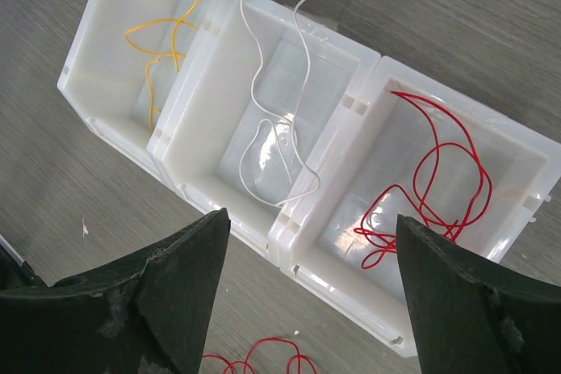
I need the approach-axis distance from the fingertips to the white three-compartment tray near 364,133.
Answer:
94 mm
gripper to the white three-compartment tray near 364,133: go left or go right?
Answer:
right
